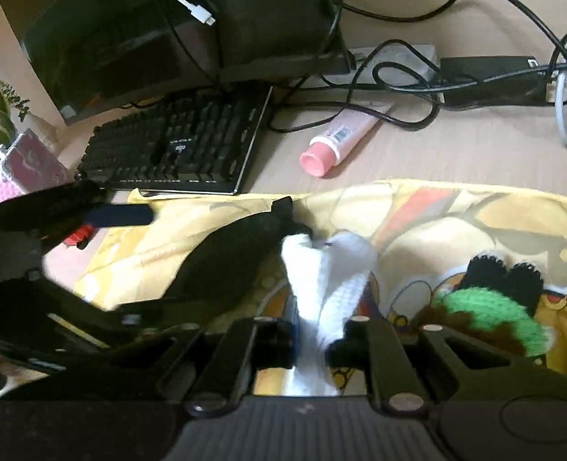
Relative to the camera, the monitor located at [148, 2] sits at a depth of 28 centimetres.
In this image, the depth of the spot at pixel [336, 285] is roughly 13 centimetres.
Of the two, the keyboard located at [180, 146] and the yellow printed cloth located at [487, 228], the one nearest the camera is the yellow printed cloth.
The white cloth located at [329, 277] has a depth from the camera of 13 centimetres.
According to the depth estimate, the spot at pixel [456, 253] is 21 centimetres from the camera.
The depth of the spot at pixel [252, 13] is 25 centimetres.
